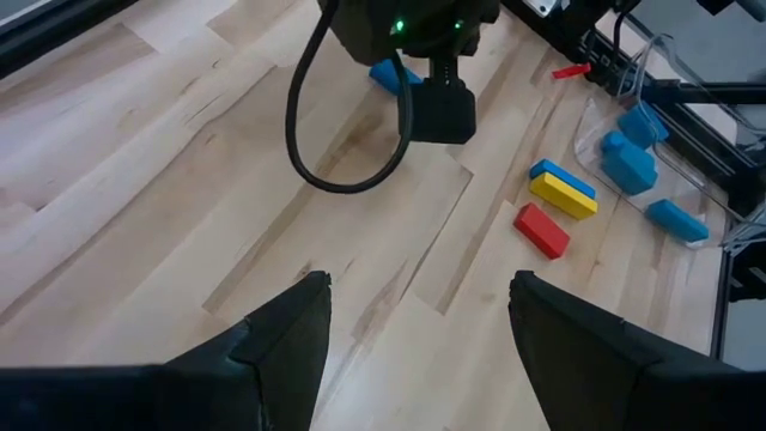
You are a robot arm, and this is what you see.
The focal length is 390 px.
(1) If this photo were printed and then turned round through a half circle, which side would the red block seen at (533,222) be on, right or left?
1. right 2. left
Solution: 2. left
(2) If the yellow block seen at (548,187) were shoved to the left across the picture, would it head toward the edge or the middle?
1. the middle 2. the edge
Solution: 1. the middle
